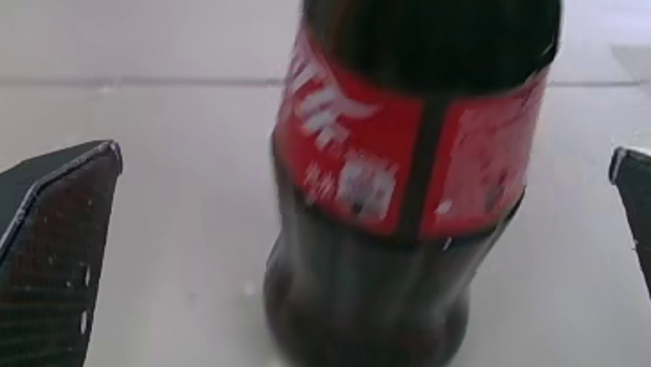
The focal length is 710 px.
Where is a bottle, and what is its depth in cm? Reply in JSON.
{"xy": [432, 6], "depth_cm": 12.3}
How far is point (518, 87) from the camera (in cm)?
13.4
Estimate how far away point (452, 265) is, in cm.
16.5
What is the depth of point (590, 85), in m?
0.32
